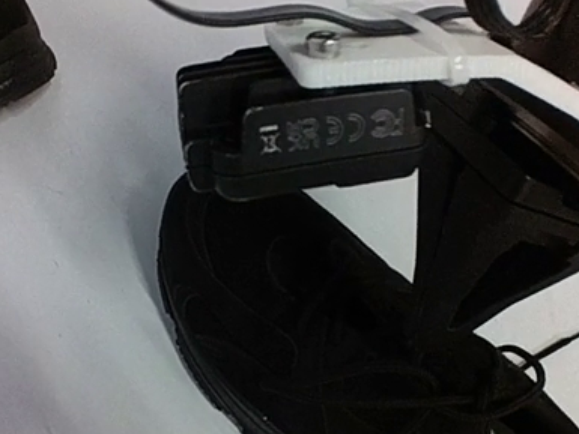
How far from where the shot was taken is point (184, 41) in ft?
1.15

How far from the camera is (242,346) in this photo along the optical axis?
0.706 ft

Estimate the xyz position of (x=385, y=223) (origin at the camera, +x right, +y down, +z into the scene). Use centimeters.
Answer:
(6.0, 0.4, 31.8)

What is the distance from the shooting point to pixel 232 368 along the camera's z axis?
0.22 meters

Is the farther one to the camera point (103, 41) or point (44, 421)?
point (103, 41)

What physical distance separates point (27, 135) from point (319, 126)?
0.854 feet

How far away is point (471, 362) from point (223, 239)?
117 mm

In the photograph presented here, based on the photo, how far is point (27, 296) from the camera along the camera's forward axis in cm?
25.3

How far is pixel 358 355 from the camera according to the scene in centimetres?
20.1

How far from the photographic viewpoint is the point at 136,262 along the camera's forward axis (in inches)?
10.82

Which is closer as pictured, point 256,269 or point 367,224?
point 256,269

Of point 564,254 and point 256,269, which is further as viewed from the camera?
point 256,269

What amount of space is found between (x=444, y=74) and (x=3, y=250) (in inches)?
10.18

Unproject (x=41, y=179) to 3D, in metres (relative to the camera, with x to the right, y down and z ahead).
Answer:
(-0.149, -0.024, 0.284)

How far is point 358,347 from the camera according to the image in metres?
0.20

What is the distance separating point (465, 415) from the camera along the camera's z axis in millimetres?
177

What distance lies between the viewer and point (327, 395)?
0.657 ft

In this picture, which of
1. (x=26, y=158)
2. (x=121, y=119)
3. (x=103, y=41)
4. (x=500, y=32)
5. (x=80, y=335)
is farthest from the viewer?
(x=103, y=41)

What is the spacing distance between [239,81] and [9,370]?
8.63 inches

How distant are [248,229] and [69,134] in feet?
0.50

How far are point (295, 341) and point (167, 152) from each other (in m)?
0.16

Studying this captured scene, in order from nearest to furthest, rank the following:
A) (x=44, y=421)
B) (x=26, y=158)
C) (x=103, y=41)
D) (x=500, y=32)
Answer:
(x=500, y=32) < (x=44, y=421) < (x=26, y=158) < (x=103, y=41)

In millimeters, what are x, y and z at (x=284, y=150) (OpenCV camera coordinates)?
(-1, -13, 102)
